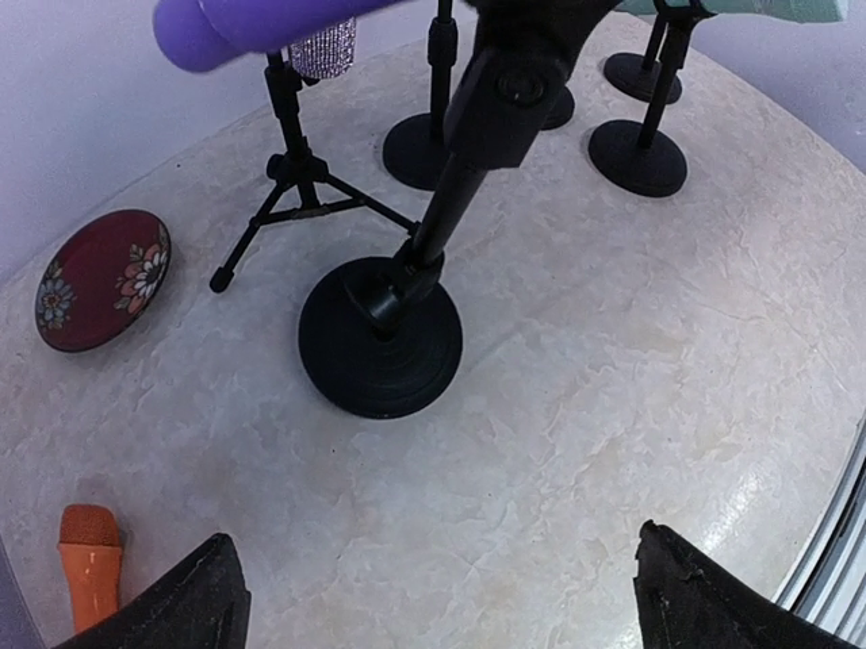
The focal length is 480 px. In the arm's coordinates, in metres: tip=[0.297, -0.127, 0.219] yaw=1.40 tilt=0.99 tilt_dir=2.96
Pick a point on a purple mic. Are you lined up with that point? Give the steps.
Purple mic: pixel (203, 34)
Where the gripper would land if it went straight down: (435, 574)
Error right in the image ≈ -0.050 m
Error up in the image ≈ 0.093 m
Image right, in the arm's axes = (cos(yaw), sin(yaw)) = (cos(1.40), sin(1.40)) = (0.170, 0.985)
Image up, in the arm's axes = (-sin(yaw), cos(yaw)) = (-0.985, 0.170)
Move = error right × image right + error up × image up = -0.050 × (0.170, 0.985) + 0.093 × (-0.985, 0.170) = (-0.100, -0.033) m
New position = tip + move = (0.297, -0.127) + (-0.100, -0.033) = (0.197, -0.160) m
Length of the move = √((-0.100)² + (-0.033)²) = 0.105 m
Lined up (within 0.02 m)? 0.105 ≥ 0.02, so no
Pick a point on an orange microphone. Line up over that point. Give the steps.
Orange microphone: pixel (91, 550)
Where the gripper would land if it went straight down: (435, 574)
Error right in the image ≈ -0.225 m
Error up in the image ≈ -0.010 m, after correcting for the viewing angle (in raw pixels, the point is above the landing spot)
Image right, in the arm's axes = (cos(yaw), sin(yaw)) = (cos(1.40), sin(1.40)) = (0.170, 0.985)
Image up, in the arm's axes = (-sin(yaw), cos(yaw)) = (-0.985, 0.170)
Move = error right × image right + error up × image up = -0.225 × (0.170, 0.985) + (-0.010) × (-0.985, 0.170) = (-0.028, -0.223) m
New position = tip + move = (0.297, -0.127) + (-0.028, -0.223) = (0.269, -0.350) m
Length of the move = √((-0.028)² + (-0.223)²) = 0.225 m
Lined up to begin with (within 0.02 m)? 0.225 ≥ 0.02, so no
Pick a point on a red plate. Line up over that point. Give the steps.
Red plate: pixel (103, 277)
Where the gripper would land if it went straight down: (435, 574)
Error right in the image ≈ -0.312 m
Error up in the image ≈ 0.231 m
Image right, in the arm's axes = (cos(yaw), sin(yaw)) = (cos(1.40), sin(1.40)) = (0.170, 0.985)
Image up, in the arm's axes = (-sin(yaw), cos(yaw)) = (-0.985, 0.170)
Move = error right × image right + error up × image up = -0.312 × (0.170, 0.985) + 0.231 × (-0.985, 0.170) = (-0.281, -0.268) m
New position = tip + move = (0.297, -0.127) + (-0.281, -0.268) = (0.016, -0.395) m
Length of the move = √((-0.281)² + (-0.268)²) = 0.388 m
Lined up to begin with (within 0.02 m)? 0.388 ≥ 0.02, so no
